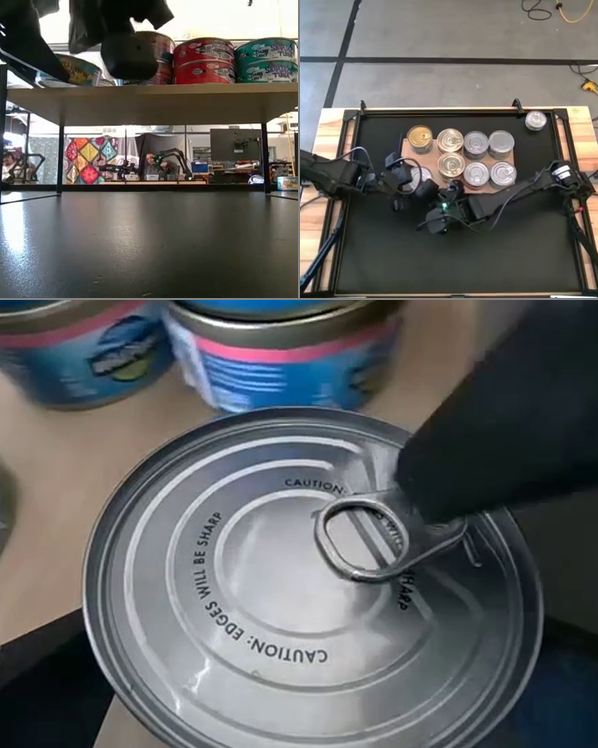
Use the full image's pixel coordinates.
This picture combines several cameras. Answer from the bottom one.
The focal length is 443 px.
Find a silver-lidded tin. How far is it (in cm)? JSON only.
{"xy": [296, 598], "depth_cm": 8.0}
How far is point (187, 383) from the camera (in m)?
0.167
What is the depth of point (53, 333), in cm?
14.9
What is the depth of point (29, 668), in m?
0.067
